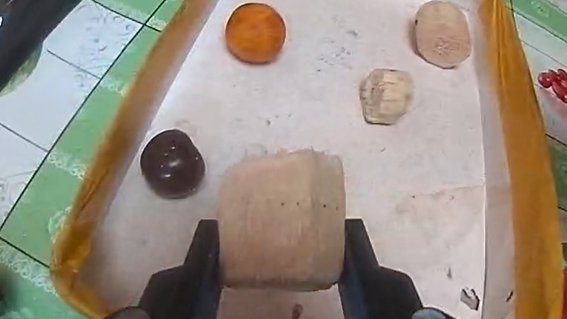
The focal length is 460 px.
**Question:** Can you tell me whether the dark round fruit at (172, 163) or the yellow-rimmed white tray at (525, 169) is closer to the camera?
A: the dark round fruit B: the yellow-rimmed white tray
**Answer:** A

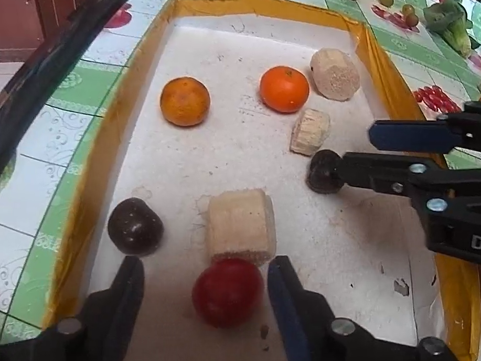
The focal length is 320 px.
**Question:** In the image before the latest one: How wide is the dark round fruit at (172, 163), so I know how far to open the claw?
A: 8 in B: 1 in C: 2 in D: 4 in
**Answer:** B

